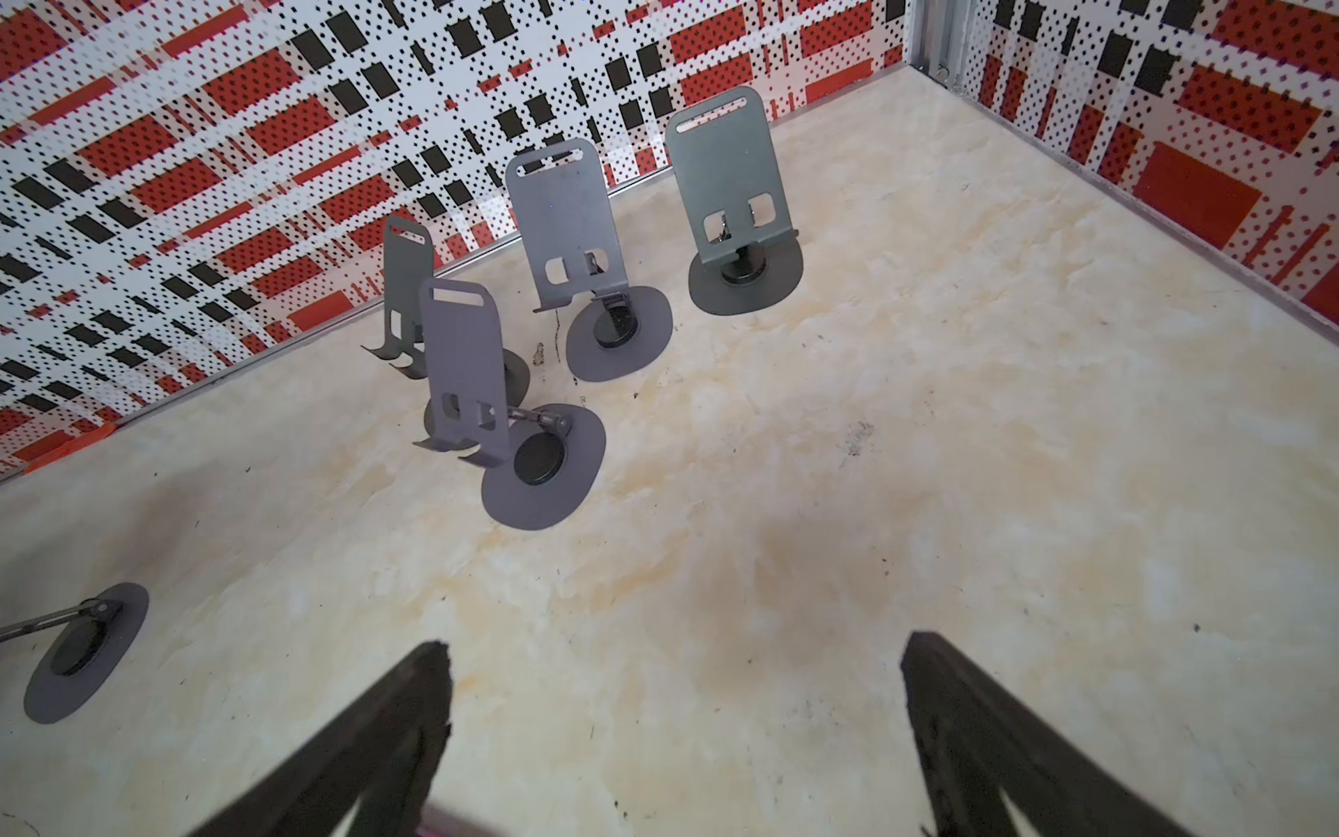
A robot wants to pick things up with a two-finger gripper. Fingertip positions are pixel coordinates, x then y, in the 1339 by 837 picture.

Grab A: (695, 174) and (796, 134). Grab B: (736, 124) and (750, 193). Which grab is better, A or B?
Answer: B

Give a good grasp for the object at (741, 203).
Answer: [[666, 186], [782, 142]]

